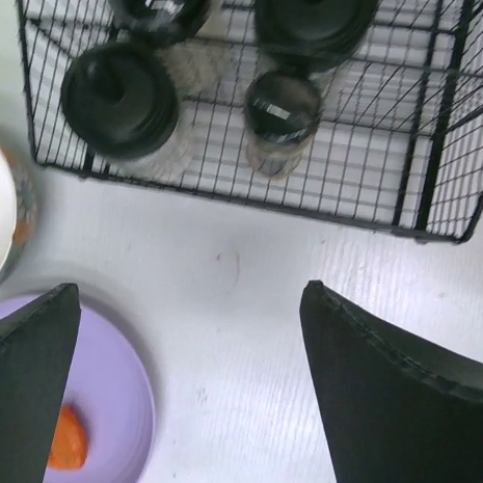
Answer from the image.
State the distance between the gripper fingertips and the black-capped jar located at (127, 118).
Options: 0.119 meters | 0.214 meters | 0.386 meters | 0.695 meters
0.119 meters
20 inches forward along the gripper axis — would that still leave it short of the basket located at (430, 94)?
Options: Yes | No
No
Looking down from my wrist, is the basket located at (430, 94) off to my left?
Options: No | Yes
No
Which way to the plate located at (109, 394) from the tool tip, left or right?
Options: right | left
left
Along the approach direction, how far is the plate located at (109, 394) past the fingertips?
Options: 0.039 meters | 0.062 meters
0.062 meters
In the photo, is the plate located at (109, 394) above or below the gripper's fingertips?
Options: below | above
below
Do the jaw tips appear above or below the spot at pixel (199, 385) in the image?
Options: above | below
above
